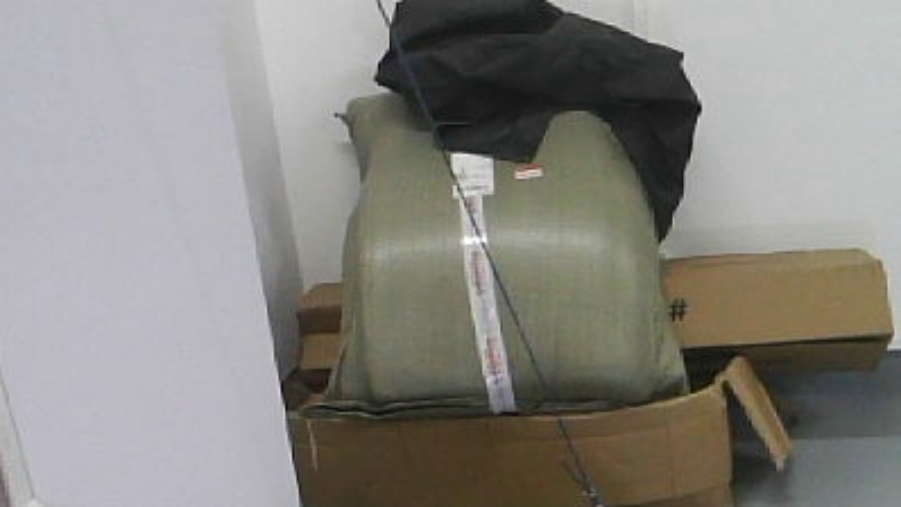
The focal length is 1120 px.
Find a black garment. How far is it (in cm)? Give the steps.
Location: (501, 62)
Edges: (392, 30), (689, 152)
Apparent span = √((689 - 392)² + (152 - 30)²) = 321 px
True span ≈ 59.7 cm
Distance from the camera = focal length · true span / apparent span = 1120 · 59.7 / 321 = 208.3 cm
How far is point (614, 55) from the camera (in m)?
2.040
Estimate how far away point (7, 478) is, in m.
0.923
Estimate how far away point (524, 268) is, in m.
1.894
